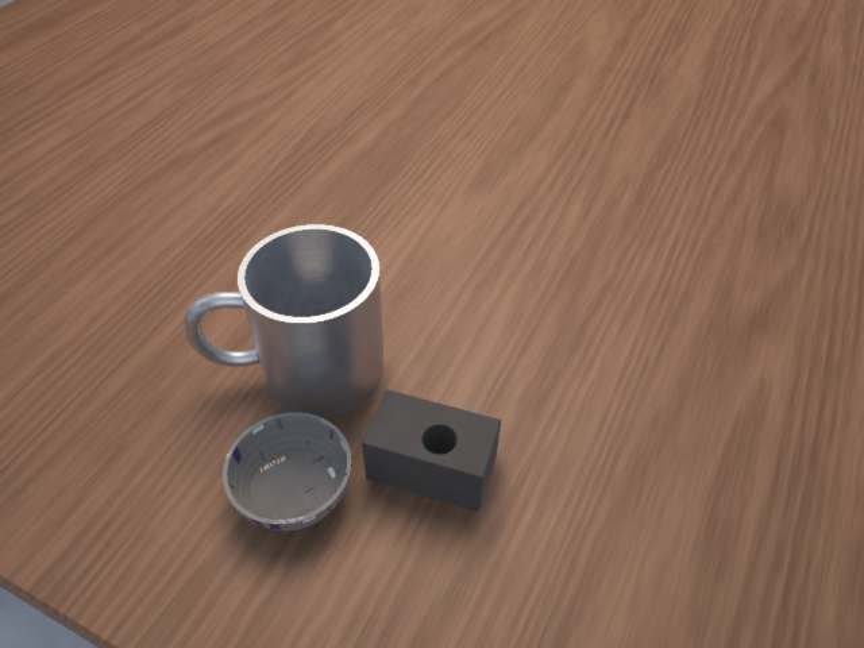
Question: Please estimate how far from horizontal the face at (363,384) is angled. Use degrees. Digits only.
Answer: 88

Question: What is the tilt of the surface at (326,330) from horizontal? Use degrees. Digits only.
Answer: 90

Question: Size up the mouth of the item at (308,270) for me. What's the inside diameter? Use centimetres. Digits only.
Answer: 7

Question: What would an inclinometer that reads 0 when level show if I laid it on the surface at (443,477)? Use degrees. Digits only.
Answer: 90

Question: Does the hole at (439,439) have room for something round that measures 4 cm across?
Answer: No.

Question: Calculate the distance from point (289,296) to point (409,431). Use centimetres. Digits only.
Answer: 13

